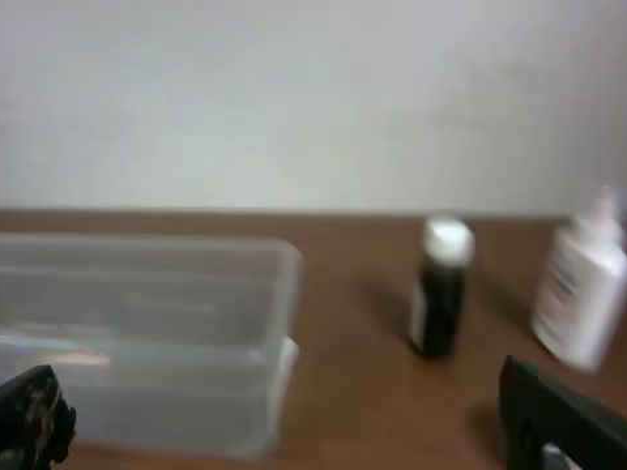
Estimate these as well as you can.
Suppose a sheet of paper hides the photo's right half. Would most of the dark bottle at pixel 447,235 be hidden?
Yes
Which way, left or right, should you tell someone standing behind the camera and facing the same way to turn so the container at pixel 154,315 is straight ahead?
Left
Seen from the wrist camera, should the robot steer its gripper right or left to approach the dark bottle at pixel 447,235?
Right
